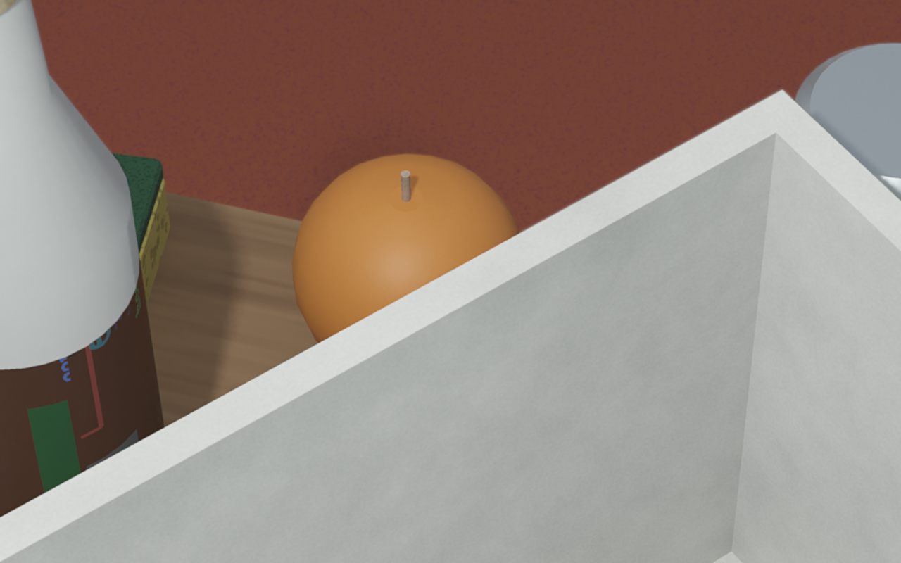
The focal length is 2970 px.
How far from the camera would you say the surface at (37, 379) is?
70.4 cm
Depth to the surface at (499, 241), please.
80.9 cm
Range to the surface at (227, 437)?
61.8 cm
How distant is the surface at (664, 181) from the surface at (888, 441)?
8.7 cm
